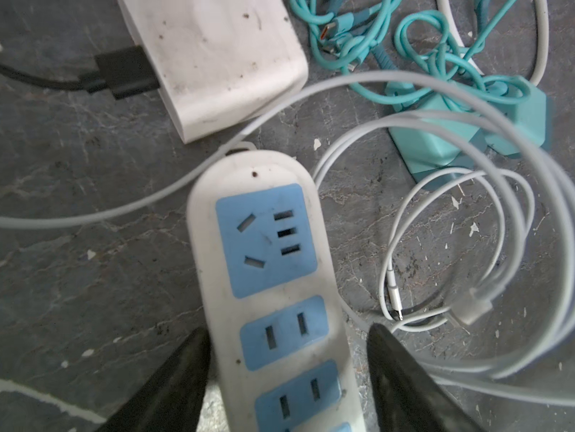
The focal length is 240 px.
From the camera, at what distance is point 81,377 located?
94 mm

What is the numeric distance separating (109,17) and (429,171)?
175mm

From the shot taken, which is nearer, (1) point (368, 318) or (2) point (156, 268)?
(2) point (156, 268)

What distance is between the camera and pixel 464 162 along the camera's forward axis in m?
0.136

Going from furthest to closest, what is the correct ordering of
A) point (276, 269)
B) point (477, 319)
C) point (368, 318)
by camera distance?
point (477, 319)
point (368, 318)
point (276, 269)

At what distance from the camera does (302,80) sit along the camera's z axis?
0.100m

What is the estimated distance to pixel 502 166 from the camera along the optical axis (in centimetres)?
19.1

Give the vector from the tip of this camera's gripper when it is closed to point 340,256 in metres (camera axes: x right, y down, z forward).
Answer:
(0.029, -0.026, 0.038)

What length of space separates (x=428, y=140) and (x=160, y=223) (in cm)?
14.2

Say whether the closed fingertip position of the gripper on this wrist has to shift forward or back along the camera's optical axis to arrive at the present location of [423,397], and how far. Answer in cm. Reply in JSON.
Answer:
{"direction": "back", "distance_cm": 3.6}

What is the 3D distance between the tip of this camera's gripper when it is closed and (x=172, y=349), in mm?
50

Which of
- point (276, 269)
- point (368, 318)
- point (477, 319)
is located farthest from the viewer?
point (477, 319)

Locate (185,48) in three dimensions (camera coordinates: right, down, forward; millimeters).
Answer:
(-35, -54, 81)

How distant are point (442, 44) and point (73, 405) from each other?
0.231m

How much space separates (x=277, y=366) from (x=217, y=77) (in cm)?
9.7

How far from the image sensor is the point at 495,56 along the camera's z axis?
0.196 metres

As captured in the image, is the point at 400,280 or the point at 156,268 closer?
the point at 156,268

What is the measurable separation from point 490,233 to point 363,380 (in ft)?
0.458

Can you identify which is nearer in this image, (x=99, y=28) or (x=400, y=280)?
(x=99, y=28)

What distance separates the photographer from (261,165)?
88mm

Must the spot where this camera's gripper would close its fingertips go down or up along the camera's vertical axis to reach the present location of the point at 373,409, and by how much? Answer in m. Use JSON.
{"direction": "down", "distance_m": 0.053}

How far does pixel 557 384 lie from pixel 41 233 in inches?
13.78

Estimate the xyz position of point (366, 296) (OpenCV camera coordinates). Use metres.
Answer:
(0.045, 0.043, 0.139)

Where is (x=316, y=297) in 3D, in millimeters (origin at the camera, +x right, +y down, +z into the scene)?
(11, 28, 92)

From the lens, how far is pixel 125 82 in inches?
3.33

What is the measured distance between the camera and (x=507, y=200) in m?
0.178

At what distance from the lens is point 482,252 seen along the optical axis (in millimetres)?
176
